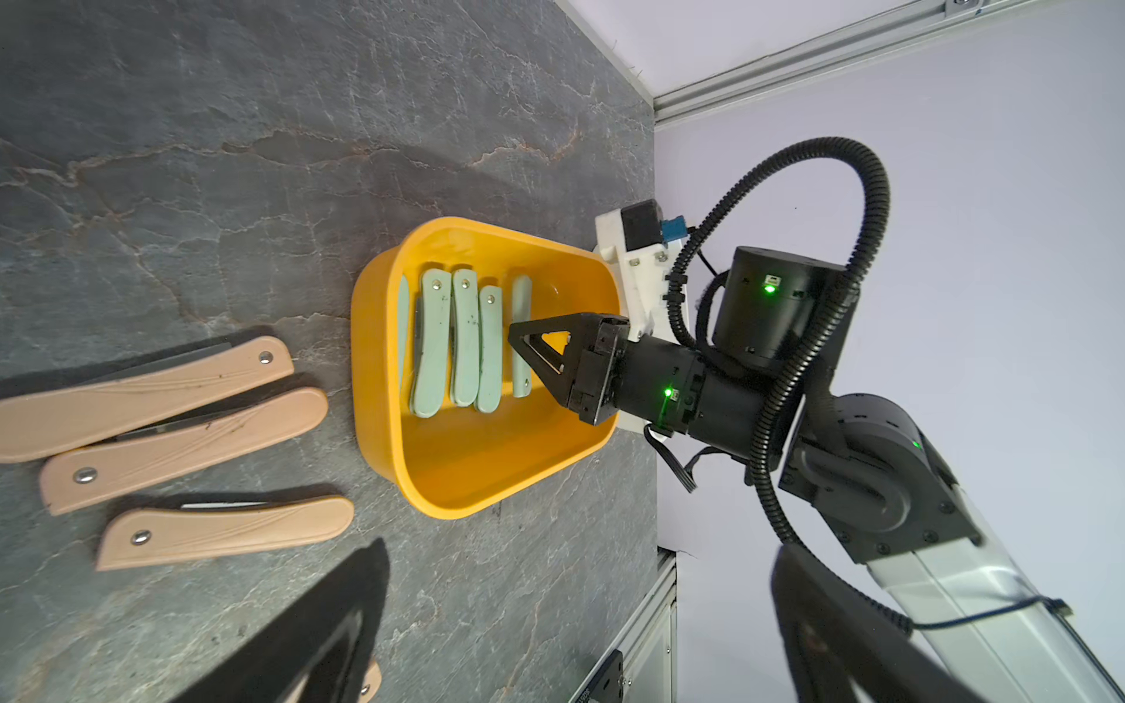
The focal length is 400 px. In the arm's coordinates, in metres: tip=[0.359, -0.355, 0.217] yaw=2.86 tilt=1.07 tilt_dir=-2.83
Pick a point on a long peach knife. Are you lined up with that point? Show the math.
Long peach knife: at (212, 440)
Going straight down, the gripper lands at: (251, 463)
Offset right in the image ≈ -0.019 m
Offset up in the image ≈ 0.015 m
Image right, in the arm's axes = (cos(yaw), sin(yaw)) = (cos(2.86), sin(2.86)) = (-0.961, 0.278)
Image up, in the arm's axes = (-sin(yaw), cos(yaw)) = (-0.278, -0.961)
Move = offset right × image right + offset up × image up = -0.019 × (-0.961, 0.278) + 0.015 × (-0.278, -0.961) = (0.014, -0.020) m
Target = tip + move = (0.359, -0.355) + (0.014, -0.020) = (0.373, -0.375) m
Distance to move = √(0.014² + (-0.020)²) = 0.024 m
Lined up (within 0.02 m)? 0.024 ≥ 0.02, so no
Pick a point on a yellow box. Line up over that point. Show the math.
Yellow box: at (459, 460)
Going straight down, the gripper lands at: (251, 463)
Offset right in the image ≈ 0.117 m
Offset up in the image ≈ -0.017 m
Image right, in the arm's axes = (cos(yaw), sin(yaw)) = (cos(2.86), sin(2.86)) = (-0.961, 0.278)
Image up, in the arm's axes = (-sin(yaw), cos(yaw)) = (-0.278, -0.961)
Move = offset right × image right + offset up × image up = 0.117 × (-0.961, 0.278) + (-0.017) × (-0.278, -0.961) = (-0.108, 0.049) m
Target = tip + move = (0.359, -0.355) + (-0.108, 0.049) = (0.251, -0.306) m
Distance to move = √((-0.108)² + 0.049²) = 0.119 m
Lined up before the move (within 0.02 m)? 0.119 ≥ 0.02, so no
